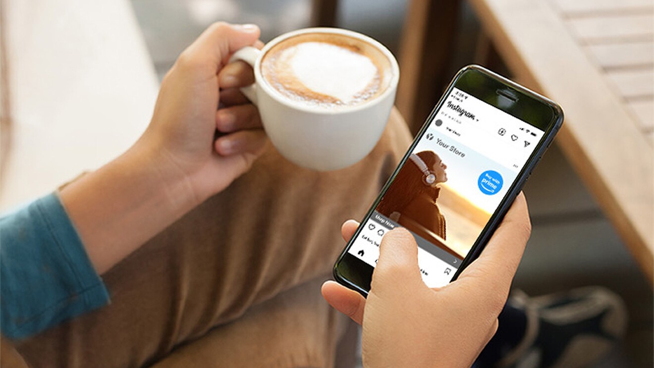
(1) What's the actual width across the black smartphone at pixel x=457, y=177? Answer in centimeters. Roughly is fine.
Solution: 6 centimetres.
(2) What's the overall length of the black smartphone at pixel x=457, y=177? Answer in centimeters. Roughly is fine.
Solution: 14 centimetres.
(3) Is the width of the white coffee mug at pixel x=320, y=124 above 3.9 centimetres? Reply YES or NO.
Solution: YES.
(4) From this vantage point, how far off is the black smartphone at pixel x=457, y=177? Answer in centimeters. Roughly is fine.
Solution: 56 centimetres.
